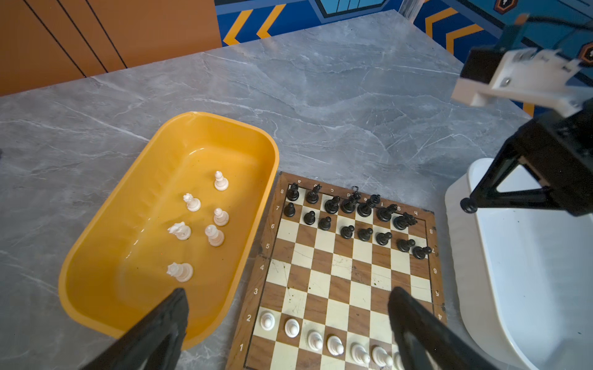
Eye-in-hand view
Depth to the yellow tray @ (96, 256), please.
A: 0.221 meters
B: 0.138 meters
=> A
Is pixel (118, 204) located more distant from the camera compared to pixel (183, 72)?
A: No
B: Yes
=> A
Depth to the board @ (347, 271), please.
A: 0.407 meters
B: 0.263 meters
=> B
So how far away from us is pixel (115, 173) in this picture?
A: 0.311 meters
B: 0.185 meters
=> A
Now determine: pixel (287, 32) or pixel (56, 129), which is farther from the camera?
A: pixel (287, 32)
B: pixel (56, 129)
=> A
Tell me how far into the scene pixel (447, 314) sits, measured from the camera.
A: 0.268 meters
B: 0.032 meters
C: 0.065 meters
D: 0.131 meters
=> A
